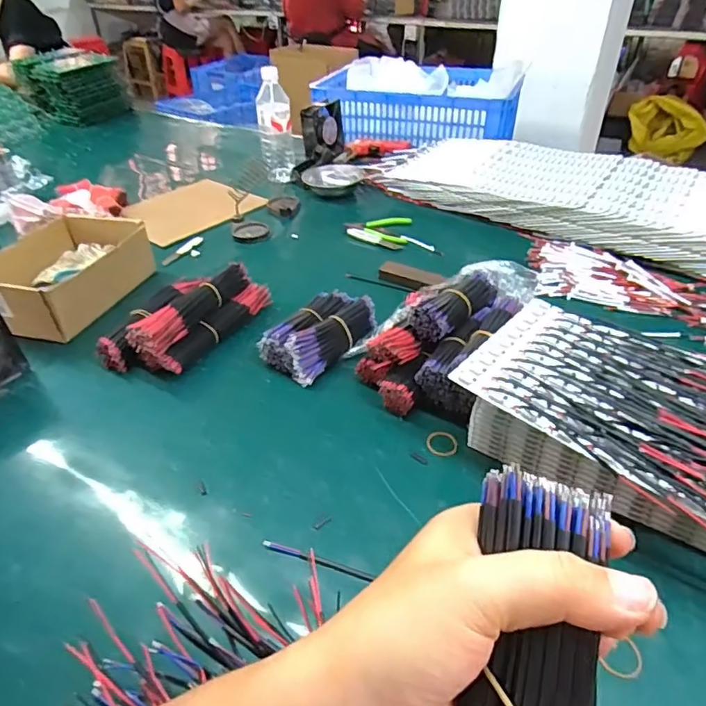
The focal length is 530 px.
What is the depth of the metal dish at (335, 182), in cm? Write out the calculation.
Edge pixels: (300, 178), (363, 178)
Real size: about 13.6 cm
Size in the image = 363 - 300 = 63 px
Distance = focal length * real size / size in the image = 530 * 13.6 / 63 = 114.4 cm
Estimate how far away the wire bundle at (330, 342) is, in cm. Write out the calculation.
Edge pixels: (291, 376), (372, 304)
Real size: about 14.2 cm
Size in the image = sqrt((372 - 291)^2 + (376 - 304)^2) = 108 px
Distance = focal length * real size / size in the image = 530 * 14.2 / 108 = 69.7 cm
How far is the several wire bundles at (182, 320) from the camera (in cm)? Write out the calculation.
Edge pixels: (108, 370), (245, 268)
Real size: about 23.1 cm
Size in the image = sqrt((245 - 108)^2 + (370 - 268)^2) = 171 px
Distance = focal length * real size / size in the image = 530 * 23.1 / 171 = 71.6 cm
